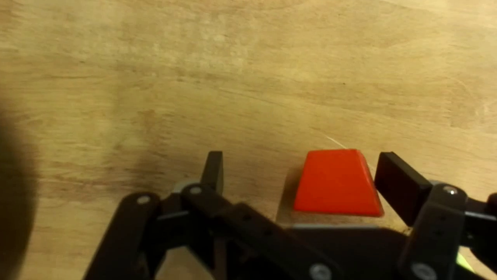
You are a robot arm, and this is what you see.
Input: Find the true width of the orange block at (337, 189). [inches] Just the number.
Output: 1.4
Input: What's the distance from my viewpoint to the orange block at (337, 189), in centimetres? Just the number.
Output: 14.1
